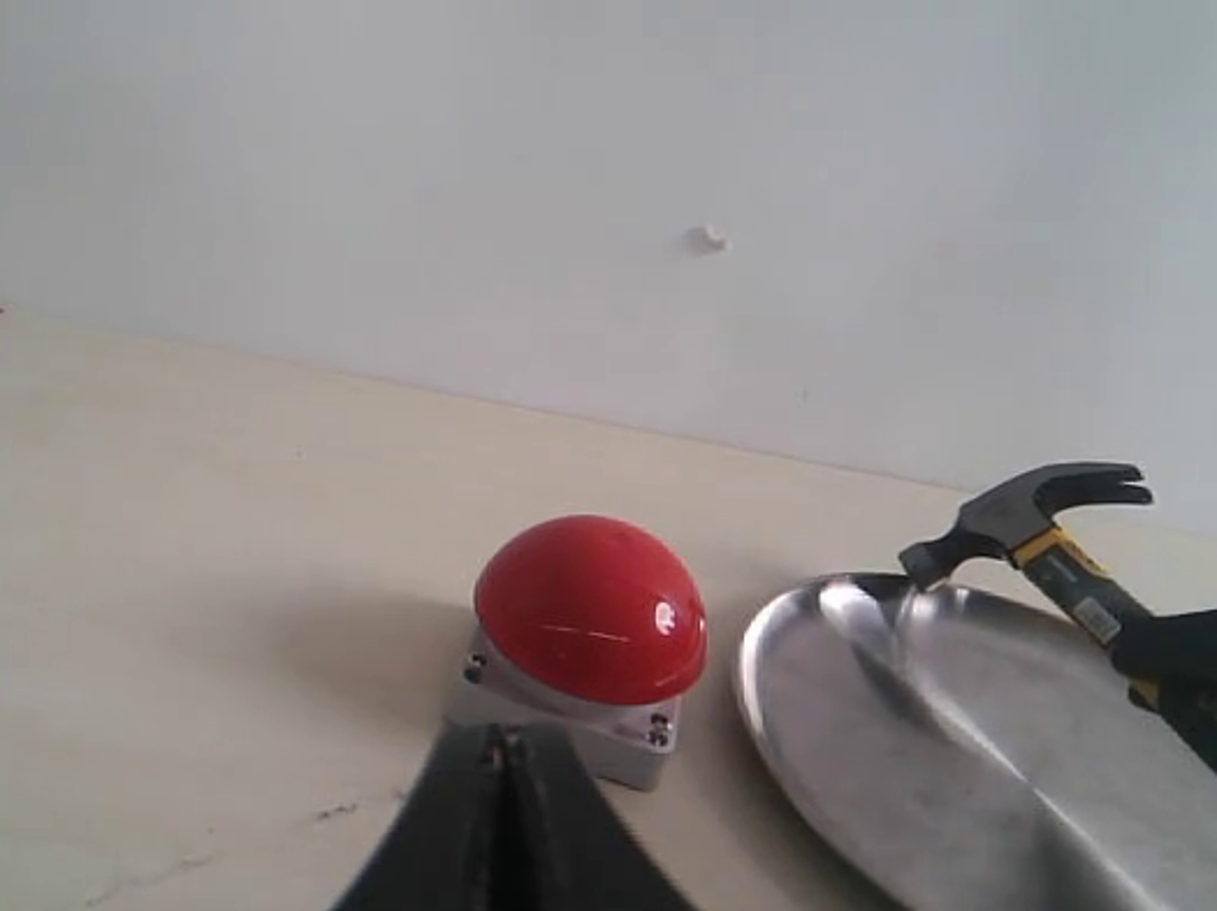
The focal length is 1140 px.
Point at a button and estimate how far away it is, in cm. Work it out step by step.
Pixel: (587, 613)
Edge pixels: (473, 602), (699, 680)
Apparent span = √((699 − 473)² + (680 − 602)²) = 239 px
Real span ≈ 7.9 cm
Depth = focal length × real span / apparent span = 1140 × 7.9 / 239 = 37.7 cm
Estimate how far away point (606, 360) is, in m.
0.67
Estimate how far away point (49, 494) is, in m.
0.50
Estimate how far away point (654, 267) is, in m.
0.64
